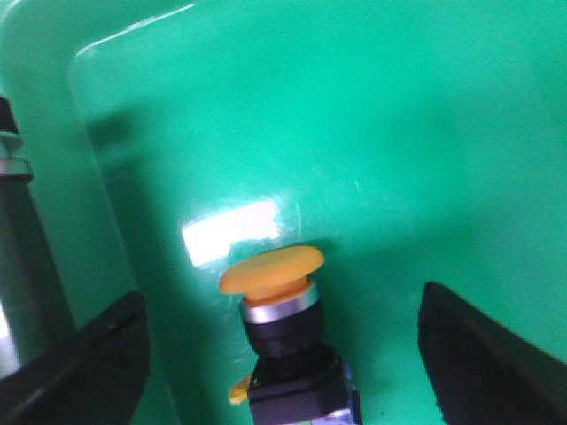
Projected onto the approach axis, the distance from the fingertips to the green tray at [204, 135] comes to eight centimetres.
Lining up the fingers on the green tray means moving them four centimetres to the left and three centimetres up.
